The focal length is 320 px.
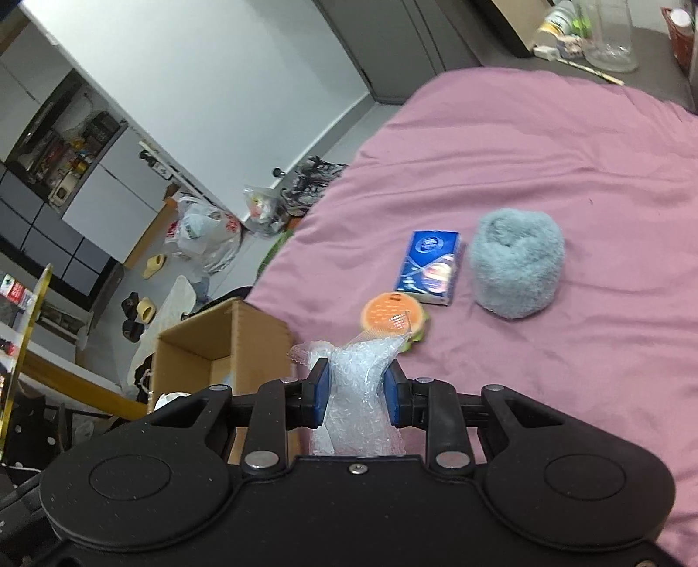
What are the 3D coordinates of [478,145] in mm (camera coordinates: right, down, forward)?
(146, -174, 350)

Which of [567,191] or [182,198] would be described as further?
[182,198]

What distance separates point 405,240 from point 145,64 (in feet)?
3.766

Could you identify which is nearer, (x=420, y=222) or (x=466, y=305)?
(x=466, y=305)

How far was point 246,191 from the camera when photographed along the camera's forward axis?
1100 millimetres

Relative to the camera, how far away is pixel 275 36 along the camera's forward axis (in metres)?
0.998

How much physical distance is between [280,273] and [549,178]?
33.8 centimetres

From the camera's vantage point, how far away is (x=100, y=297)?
2.205 m

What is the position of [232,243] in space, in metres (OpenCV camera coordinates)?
(-0.530, -0.188, 1.301)

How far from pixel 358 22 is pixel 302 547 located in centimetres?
149.9

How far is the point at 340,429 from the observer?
12.9 cm

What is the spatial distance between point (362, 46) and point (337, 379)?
1.498 meters

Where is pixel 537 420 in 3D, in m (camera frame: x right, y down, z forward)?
(0.048, 0.035, 0.072)

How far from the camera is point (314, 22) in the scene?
105.7 centimetres

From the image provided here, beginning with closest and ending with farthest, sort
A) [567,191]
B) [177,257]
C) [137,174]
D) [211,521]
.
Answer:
[211,521] → [567,191] → [177,257] → [137,174]

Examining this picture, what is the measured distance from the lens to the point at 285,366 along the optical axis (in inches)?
12.19

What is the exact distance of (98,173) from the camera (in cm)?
157.5

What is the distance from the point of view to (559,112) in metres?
0.312

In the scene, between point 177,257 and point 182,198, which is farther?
point 177,257

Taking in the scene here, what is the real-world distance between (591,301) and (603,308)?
1.3cm

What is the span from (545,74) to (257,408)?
0.540 meters

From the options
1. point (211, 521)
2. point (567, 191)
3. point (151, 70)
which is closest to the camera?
point (211, 521)

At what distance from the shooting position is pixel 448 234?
303 millimetres
